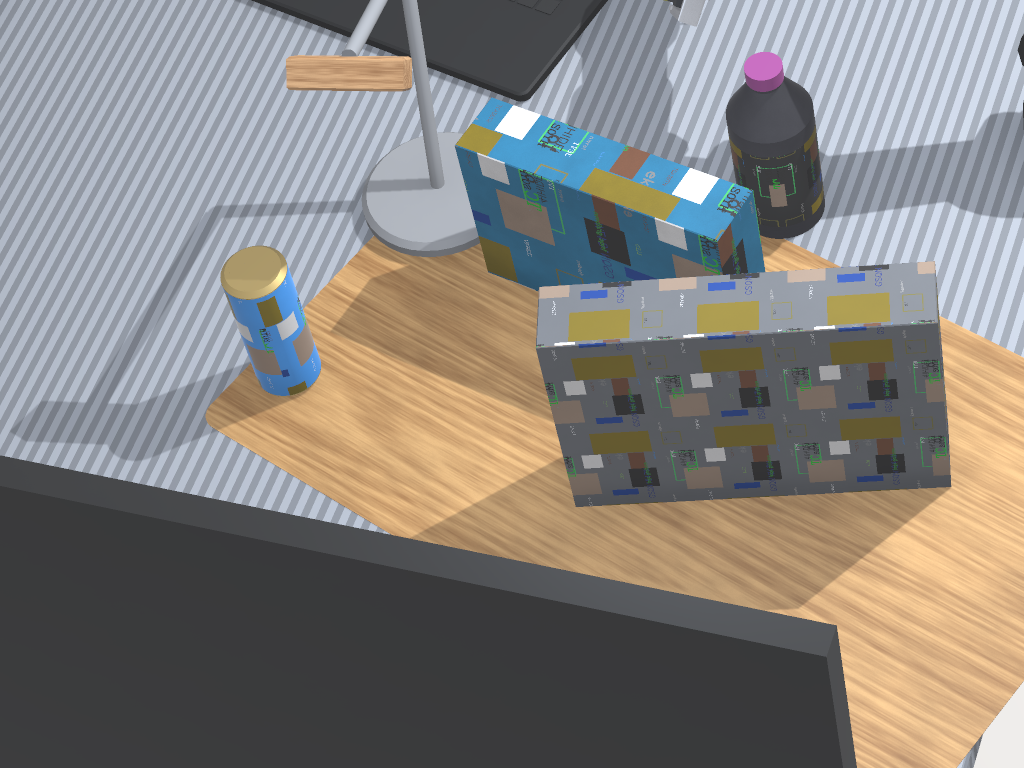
How far is it from the can near (271,320) over to the box near (596,207)? Use m. -> 0.27 meters
depth from camera for pixel (743,462)
Use m. -> 2.28 meters
what is distance of pixel (627,499) to the camera
Use m. -> 2.33 meters
How far is the bottle near (776,148) away from pixel (627,499)? Use m. -> 0.30 meters
Where along the depth axis is the box near (596,207), counting from the camera? Use m. -> 2.33 meters
depth from camera for the bottle near (776,148)
Use m. -> 2.38 meters
